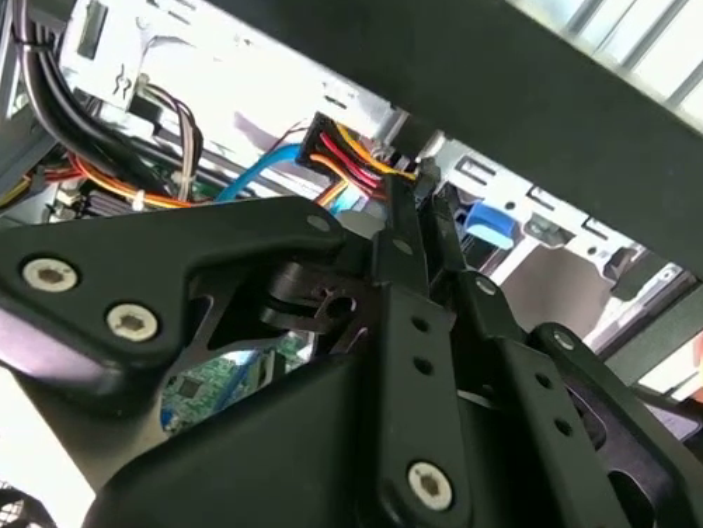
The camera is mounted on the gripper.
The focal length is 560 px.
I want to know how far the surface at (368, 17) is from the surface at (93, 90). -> 18.0 centimetres
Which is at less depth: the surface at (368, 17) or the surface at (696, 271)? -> the surface at (368, 17)
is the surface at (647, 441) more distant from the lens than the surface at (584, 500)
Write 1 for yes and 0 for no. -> 1
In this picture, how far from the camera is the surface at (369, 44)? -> 13.4 centimetres
